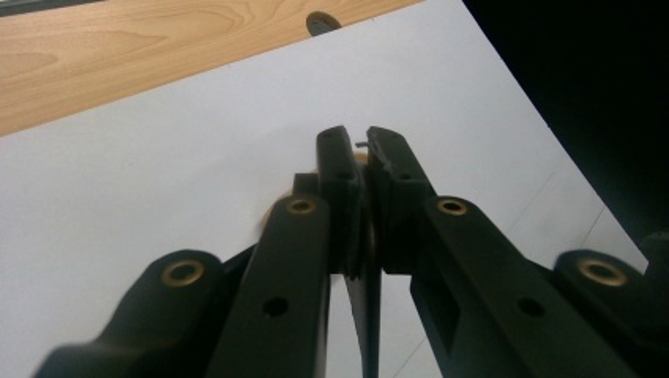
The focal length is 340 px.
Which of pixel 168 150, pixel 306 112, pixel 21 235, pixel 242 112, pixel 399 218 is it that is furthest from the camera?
pixel 306 112

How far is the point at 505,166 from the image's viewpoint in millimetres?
433

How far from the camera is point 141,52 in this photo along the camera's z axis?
29.0cm

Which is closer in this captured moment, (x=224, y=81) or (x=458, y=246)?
(x=458, y=246)

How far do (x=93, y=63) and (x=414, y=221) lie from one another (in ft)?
0.98

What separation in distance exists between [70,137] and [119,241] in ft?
0.26

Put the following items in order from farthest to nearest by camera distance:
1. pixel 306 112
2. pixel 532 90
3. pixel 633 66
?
pixel 532 90 > pixel 633 66 > pixel 306 112

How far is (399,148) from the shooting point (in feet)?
0.34

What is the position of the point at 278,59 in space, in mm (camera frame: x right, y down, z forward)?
(-54, -125, 327)

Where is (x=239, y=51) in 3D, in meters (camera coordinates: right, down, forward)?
(-0.094, -0.135, 0.334)

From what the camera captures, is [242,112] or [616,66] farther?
[616,66]

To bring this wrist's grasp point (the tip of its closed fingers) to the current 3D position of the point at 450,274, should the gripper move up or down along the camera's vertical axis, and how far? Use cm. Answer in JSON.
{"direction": "down", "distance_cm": 2.1}

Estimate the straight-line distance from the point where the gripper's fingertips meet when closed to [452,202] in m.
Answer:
0.04

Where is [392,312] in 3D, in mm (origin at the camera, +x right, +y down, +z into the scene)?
(50, 107, 296)

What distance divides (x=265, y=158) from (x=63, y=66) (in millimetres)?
167

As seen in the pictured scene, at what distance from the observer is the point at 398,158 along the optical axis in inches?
3.85

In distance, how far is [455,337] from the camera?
0.07 metres

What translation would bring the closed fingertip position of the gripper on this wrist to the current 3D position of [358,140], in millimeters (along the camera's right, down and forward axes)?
(19, -43, 232)

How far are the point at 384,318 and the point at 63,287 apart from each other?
22.8cm

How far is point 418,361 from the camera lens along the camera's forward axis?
29.3 cm

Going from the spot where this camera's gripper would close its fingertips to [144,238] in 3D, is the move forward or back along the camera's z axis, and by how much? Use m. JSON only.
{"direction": "forward", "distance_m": 0.122}

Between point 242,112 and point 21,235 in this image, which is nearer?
point 21,235

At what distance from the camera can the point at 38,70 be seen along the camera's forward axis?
25.2cm

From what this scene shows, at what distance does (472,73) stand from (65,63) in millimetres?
447

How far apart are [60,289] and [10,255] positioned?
0.107 ft

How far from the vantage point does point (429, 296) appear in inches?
3.20

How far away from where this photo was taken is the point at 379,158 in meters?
0.10
